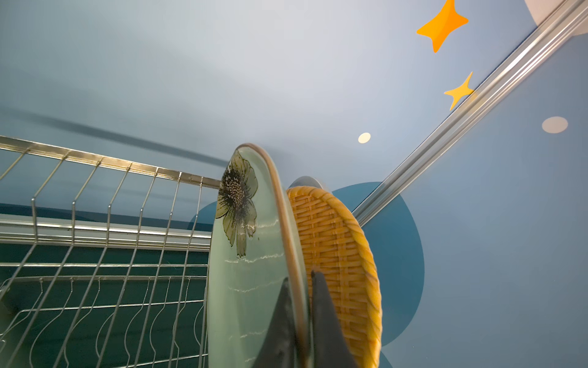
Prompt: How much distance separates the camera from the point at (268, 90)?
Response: 30.8 cm

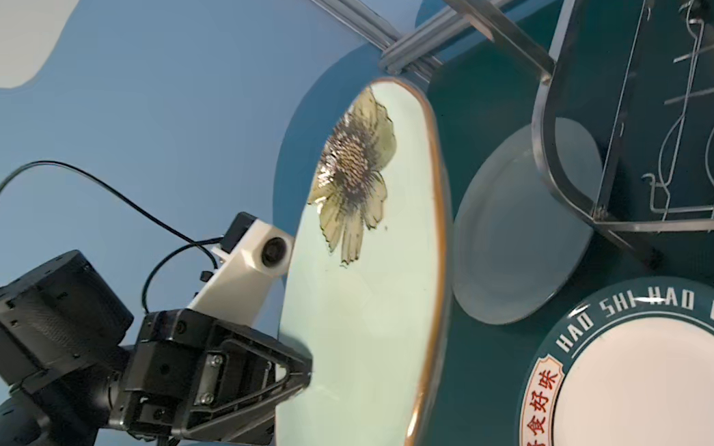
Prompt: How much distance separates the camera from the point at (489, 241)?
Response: 52.1 cm

